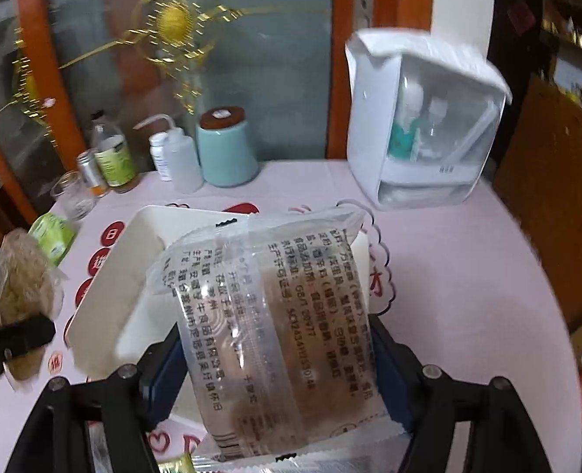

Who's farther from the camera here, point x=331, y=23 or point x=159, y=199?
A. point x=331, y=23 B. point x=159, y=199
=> B.
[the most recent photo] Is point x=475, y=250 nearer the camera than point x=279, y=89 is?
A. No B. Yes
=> B.
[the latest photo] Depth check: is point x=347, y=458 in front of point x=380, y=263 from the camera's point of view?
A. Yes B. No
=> A.
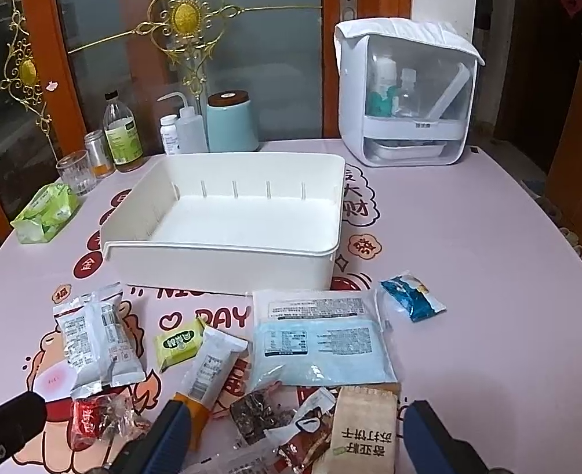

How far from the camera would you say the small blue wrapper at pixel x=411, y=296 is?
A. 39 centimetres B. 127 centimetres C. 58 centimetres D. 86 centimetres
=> A.
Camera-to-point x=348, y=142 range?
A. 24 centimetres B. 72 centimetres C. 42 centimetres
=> B.
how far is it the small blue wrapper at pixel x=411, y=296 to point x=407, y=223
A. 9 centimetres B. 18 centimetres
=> B.
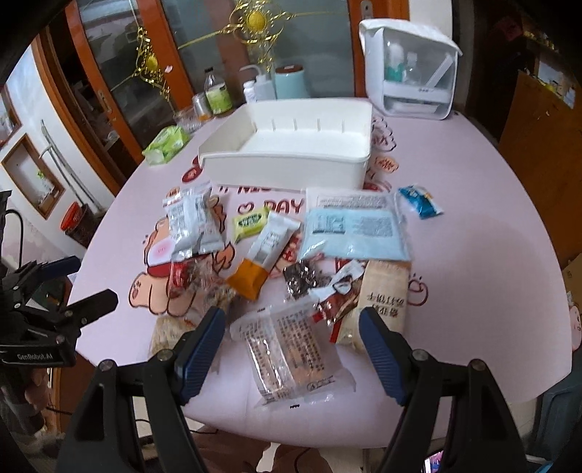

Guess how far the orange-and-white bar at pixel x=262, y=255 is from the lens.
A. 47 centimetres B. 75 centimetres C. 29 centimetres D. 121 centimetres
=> C.
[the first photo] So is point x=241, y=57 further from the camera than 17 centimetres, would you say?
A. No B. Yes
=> B.
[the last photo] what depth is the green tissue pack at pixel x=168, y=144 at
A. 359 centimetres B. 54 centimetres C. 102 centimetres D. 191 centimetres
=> B.
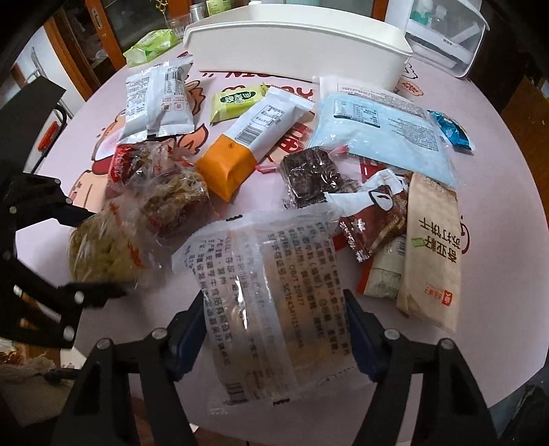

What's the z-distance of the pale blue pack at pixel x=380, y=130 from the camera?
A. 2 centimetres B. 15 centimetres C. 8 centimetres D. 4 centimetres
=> B.
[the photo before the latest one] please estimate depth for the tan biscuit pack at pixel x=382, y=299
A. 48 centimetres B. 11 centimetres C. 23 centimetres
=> C.
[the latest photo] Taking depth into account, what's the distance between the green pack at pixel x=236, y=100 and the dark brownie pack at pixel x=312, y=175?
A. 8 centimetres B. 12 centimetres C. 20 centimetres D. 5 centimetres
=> B.
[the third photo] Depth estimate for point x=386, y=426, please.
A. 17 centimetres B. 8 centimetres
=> A.
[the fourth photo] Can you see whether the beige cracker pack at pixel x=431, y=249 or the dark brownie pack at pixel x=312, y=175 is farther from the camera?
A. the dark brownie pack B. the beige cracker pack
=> A.
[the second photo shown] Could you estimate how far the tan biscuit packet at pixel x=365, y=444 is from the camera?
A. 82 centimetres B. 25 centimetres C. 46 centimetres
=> B.
